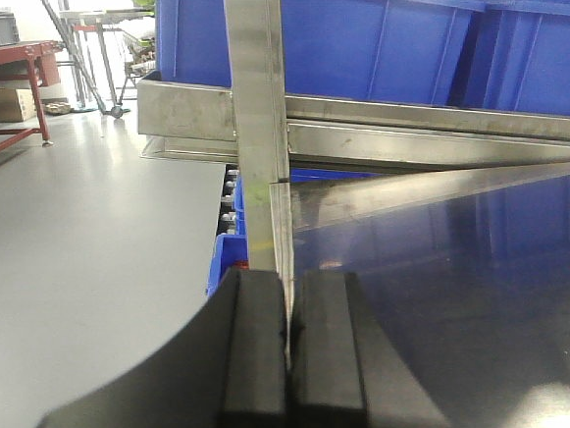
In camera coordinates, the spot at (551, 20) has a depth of 63.8 centimetres.
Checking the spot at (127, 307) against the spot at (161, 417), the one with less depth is the spot at (161, 417).
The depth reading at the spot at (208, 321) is 9.4 centimetres.
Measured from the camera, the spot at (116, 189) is 243.8 centimetres away.
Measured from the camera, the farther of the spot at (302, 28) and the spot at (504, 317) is the spot at (302, 28).
